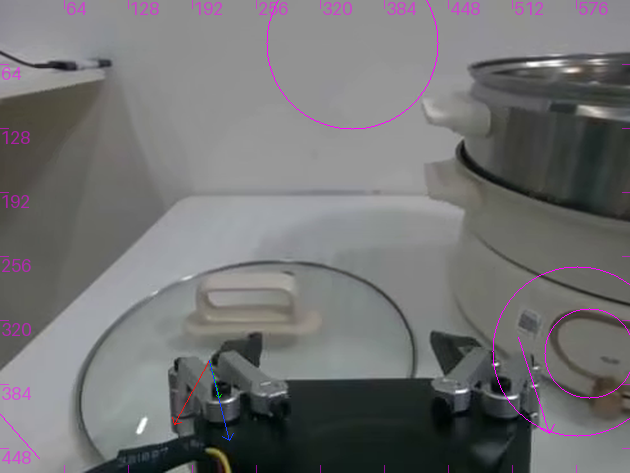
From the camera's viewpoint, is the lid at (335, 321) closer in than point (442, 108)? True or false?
False
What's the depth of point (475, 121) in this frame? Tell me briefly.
It's about 30.8 centimeters away.
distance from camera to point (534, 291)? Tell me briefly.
Close to 30.0 centimeters.
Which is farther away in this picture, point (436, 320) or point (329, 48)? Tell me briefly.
Point (329, 48), by depth.
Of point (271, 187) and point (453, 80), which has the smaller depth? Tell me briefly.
Point (453, 80), by the look of it.
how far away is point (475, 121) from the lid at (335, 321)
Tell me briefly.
It's about 21.5 centimeters.
